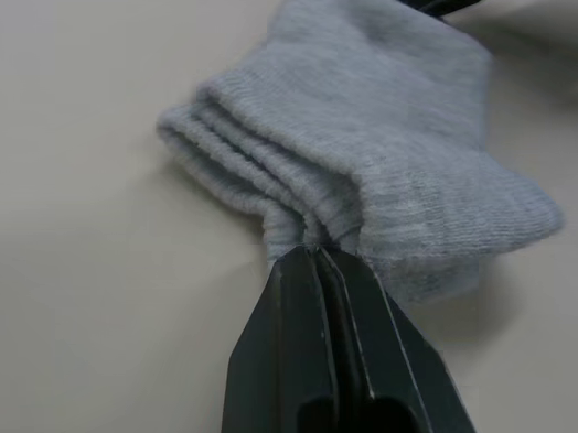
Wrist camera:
depth of the spot at (273, 58)
Round it.
Approximately 13 cm.
Where along the depth axis is the spot at (178, 153), counting from the camera? Round it.
About 11 cm from the camera.
Please estimate how far the spot at (359, 266) lies from the spot at (273, 58). Round it.
Around 8 cm, point to point.
I want to know how far the spot at (234, 72) is from the camera. Round it.
12 cm from the camera.
What's the z-distance of the spot at (359, 266) from the camera? Round it.
Looks like 8 cm.
In this picture, how far from the camera is the spot at (351, 152)? Round it.
The camera is 10 cm from the spot at (351, 152).
What's the 3D distance the spot at (469, 79) to the spot at (178, 153)? Round it.
About 12 cm apart.
